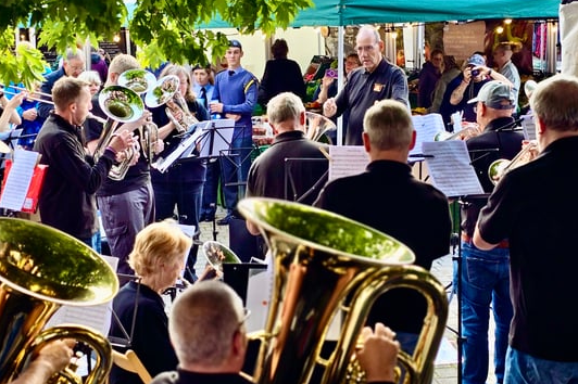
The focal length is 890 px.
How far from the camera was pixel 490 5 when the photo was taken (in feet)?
30.8

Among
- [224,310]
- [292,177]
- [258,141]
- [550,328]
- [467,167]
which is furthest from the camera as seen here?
[258,141]

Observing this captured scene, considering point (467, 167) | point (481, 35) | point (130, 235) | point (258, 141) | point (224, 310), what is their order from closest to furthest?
point (224, 310) < point (467, 167) < point (130, 235) < point (258, 141) < point (481, 35)

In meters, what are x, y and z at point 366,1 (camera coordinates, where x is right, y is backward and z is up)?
(0.78, -8.95, 1.92)

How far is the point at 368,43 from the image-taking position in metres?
7.69

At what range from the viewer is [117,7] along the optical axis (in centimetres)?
402

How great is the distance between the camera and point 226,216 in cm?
1136

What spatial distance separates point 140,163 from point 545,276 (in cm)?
428

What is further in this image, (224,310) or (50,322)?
(50,322)

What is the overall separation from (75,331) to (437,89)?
9.85 metres

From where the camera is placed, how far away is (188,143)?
26.2 feet

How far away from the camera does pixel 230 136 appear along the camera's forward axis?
8736 millimetres

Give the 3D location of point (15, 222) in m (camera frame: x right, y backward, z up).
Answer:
(-1.06, -3.45, -0.12)

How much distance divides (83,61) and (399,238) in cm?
653

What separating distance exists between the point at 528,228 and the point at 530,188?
179 mm

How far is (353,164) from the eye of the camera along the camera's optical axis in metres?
4.87

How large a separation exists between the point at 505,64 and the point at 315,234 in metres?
9.02

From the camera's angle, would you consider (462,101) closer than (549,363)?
No

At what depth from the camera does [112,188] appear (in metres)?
7.23

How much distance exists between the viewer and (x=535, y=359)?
3883 mm

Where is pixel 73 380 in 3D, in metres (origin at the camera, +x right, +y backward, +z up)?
(-0.82, -3.38, -0.71)

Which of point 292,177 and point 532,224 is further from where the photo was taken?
point 292,177

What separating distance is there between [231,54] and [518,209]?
24.4 ft
